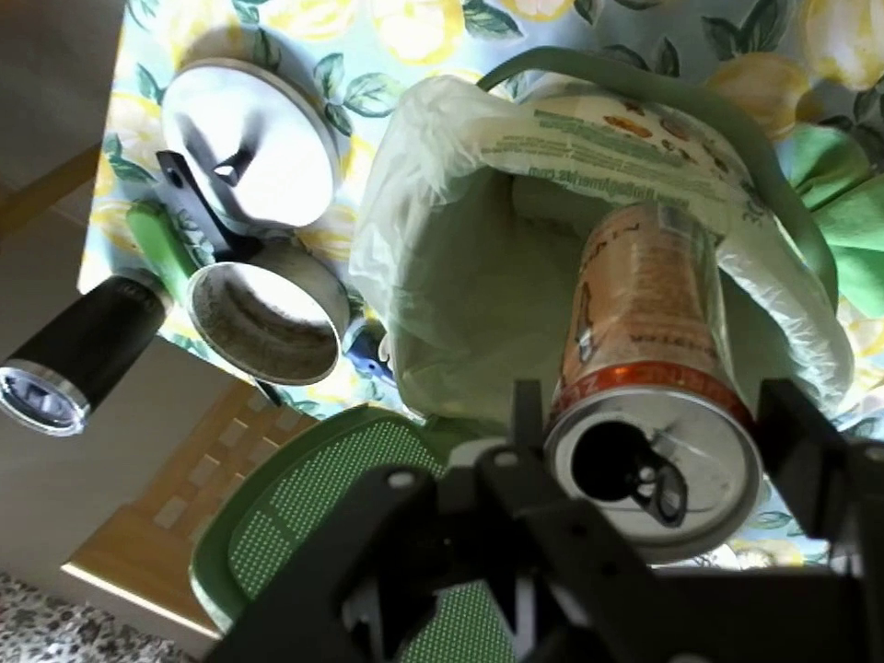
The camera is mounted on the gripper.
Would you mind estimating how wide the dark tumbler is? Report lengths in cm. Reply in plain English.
Looks like 9.0 centimetres.
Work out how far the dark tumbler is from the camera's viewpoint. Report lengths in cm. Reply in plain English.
Somewhere near 67.2 centimetres.
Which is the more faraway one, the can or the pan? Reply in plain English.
That's the pan.
